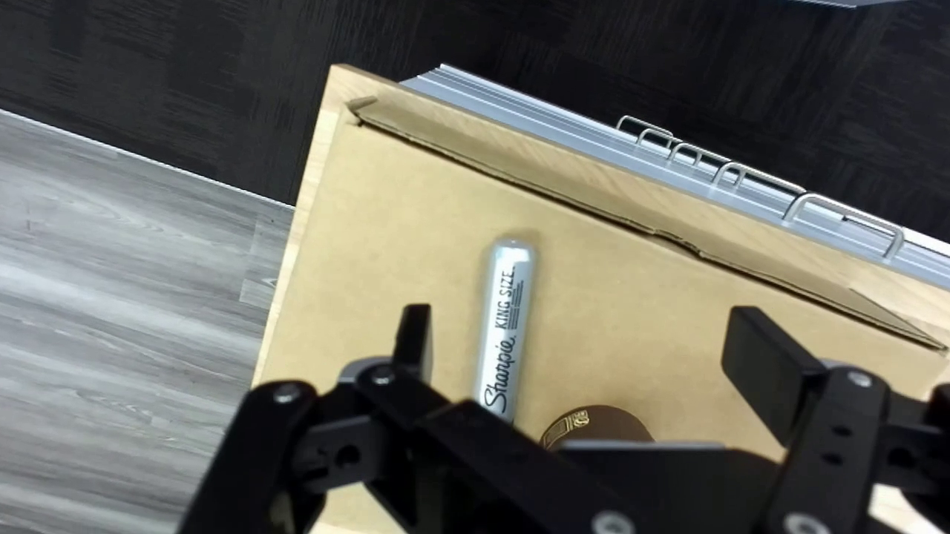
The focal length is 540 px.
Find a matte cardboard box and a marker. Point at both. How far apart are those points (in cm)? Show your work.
Matte cardboard box: pixel (387, 237), depth ≈ 24.6 cm
Marker: pixel (504, 334), depth ≈ 24.5 cm
Gap across the image ≈ 6.9 cm
Depth gap = 24.6 − 24.5 = 0.1 cm
Straight-line distance = √(gap across the image² + depth gap²) = √(6.9² + 0.1²) = 6.9 cm
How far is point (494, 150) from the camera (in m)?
0.292
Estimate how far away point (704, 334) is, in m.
0.268
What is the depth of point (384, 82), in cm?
31.2
